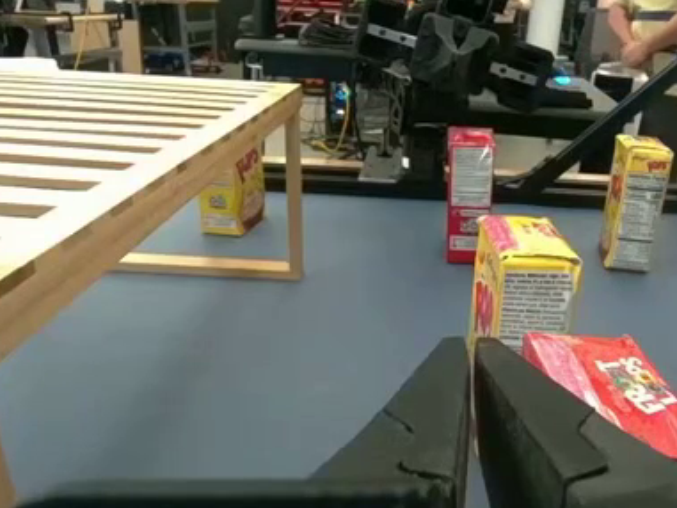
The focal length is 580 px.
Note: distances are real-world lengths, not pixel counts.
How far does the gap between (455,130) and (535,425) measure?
0.512 meters

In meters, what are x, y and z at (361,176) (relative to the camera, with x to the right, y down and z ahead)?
(0.033, -0.103, 0.771)

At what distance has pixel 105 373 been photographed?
1.323 feet

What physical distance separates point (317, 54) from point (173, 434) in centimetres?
94.3

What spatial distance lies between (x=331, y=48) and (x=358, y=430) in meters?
0.960

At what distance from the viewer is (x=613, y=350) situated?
7.65 inches

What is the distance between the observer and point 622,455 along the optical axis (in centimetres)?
5.9

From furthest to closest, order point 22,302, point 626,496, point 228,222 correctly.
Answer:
point 228,222
point 22,302
point 626,496

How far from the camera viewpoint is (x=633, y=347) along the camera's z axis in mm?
196

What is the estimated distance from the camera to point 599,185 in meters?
0.745

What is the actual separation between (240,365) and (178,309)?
0.100m

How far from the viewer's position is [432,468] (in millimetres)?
59

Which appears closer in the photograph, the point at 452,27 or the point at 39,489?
the point at 39,489

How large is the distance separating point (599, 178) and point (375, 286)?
0.445m

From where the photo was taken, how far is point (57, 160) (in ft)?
0.808

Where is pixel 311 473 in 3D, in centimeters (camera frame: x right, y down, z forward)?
(-1.3, 11.8, 31.3)

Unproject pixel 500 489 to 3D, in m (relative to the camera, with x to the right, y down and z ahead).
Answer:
(0.023, 0.034, 0.080)

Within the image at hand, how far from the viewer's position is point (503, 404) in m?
0.078

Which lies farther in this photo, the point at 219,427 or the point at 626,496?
the point at 219,427

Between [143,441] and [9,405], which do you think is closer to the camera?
[143,441]

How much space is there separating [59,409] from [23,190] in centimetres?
20.9

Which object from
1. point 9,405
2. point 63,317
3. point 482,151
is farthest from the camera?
point 482,151

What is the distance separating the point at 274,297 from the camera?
1.637 feet
